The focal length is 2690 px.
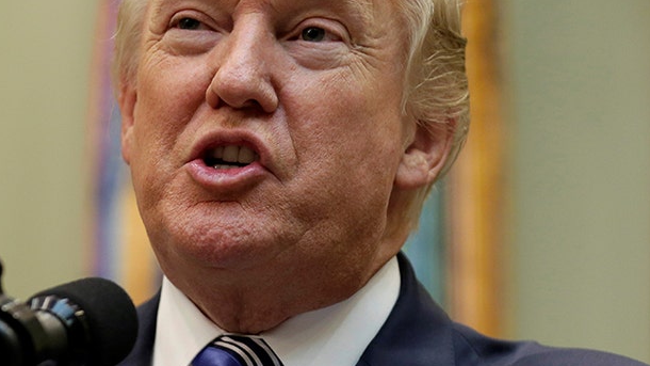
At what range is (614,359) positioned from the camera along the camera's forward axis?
387 cm

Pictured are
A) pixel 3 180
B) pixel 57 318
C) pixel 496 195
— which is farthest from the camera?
pixel 3 180

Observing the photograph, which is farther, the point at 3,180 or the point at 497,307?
the point at 3,180

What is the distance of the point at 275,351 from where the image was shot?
3.87 metres

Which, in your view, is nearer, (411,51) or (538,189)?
(411,51)

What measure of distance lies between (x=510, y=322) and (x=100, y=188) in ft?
4.09

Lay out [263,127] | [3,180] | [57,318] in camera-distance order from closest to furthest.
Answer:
[57,318], [263,127], [3,180]

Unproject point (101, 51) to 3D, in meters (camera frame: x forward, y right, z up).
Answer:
(7.73, -0.64, 0.38)

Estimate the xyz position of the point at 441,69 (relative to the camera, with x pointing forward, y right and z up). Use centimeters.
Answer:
(425, 18, 18)

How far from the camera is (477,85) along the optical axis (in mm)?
7229

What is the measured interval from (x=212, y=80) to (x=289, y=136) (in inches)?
5.4

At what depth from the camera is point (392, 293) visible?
13.5 feet

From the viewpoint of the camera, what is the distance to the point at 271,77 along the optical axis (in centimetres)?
377

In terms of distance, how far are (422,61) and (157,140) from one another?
51 centimetres

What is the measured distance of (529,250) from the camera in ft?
25.7

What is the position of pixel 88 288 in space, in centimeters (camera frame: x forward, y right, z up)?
(294, -26, -12)

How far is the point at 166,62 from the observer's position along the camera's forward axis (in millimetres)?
3941

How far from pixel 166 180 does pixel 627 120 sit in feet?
13.1

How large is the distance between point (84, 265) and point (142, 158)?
4.72 metres

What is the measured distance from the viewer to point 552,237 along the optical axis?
780 centimetres

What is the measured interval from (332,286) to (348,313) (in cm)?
8

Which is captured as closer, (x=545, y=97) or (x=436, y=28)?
(x=436, y=28)

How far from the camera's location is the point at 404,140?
4147 millimetres
